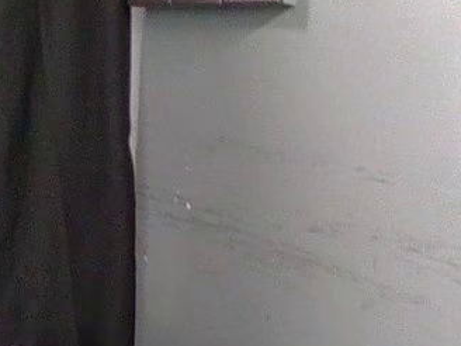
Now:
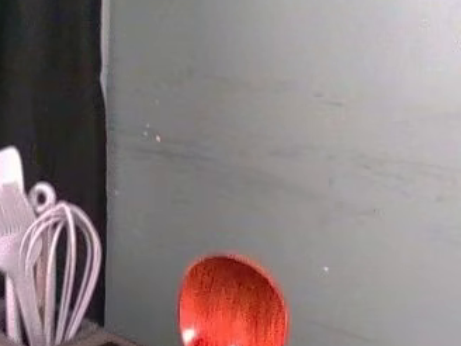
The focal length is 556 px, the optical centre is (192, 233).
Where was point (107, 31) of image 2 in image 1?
[136, 94]
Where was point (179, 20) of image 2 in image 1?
[209, 85]
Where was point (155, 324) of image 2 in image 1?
out of view
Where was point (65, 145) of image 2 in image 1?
[92, 212]
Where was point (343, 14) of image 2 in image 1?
[387, 84]
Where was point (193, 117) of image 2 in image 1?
[224, 186]
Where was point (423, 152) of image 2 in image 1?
out of view
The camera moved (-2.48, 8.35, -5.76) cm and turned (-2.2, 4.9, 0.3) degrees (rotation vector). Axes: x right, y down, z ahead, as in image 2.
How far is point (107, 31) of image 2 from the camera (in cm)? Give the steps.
Match in image 1: (136, 94)
Lens distortion: small
Corrected for the turn = (136, 94) rotated by (2.2, -4.9, -0.3) degrees = (86, 70)
Disparity in y = 70 - 31 = 39 px
Pixels from centre = 70 - 233 = -163 px
Depth = (focal length · move down - pixels from centre · move ahead) / disparity = (556 · 8.35 - (-163) · (-5.76)) / 39 = (4642.6 - 938.88) / 39 = 3703.72 / 39 = 95.0 cm
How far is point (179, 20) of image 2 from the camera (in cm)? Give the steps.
Match in image 1: (209, 85)
Lens distortion: small
Corrected for the turn = (209, 85) rotated by (2.2, -4.9, -0.3) degrees = (160, 62)
Disparity in y = 62 - 20 = 42 px
Pixels from centre = 62 - 233 = -171 px
Depth = (focal length · move down - pixels from centre · move ahead) / disparity = (556 · 8.35 - (-171) · (-5.76)) / 42 = (4642.6 - 984.96) / 42 = 3657.64 / 42 = 87.1 cm
